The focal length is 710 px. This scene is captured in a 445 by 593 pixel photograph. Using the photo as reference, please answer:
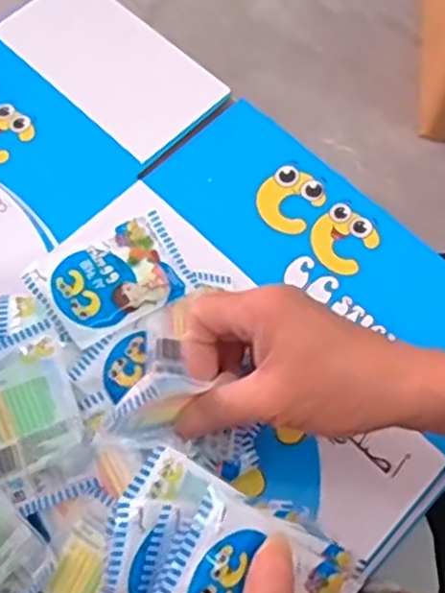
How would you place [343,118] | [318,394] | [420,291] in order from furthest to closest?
[343,118] > [420,291] > [318,394]

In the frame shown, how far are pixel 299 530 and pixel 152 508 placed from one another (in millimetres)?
77

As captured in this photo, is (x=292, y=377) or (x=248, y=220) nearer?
(x=292, y=377)

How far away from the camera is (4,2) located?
4.081 ft

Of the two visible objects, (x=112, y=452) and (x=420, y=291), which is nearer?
(x=112, y=452)

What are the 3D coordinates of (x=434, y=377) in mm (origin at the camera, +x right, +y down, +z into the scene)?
(109, 41, 371)

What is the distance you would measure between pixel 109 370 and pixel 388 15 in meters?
1.070

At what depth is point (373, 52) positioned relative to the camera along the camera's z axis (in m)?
1.244

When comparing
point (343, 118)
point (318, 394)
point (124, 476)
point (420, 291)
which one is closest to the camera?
point (318, 394)

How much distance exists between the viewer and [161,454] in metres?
0.346

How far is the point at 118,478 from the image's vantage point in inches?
16.51

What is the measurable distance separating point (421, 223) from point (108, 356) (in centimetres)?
88.7

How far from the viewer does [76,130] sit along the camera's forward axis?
0.557 metres

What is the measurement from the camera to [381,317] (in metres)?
0.505

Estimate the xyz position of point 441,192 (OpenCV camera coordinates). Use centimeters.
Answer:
(37.1, -17.6, 120.1)

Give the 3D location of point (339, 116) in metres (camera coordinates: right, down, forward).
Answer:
(0.203, -0.311, 1.215)

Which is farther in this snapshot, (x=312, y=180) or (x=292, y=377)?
(x=312, y=180)

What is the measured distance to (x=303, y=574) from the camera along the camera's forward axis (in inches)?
13.64

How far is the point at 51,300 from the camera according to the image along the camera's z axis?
44.7 centimetres

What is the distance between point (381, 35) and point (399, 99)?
0.136m

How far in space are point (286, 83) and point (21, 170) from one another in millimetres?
782

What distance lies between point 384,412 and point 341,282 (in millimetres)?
163

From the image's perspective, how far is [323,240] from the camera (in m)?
0.525
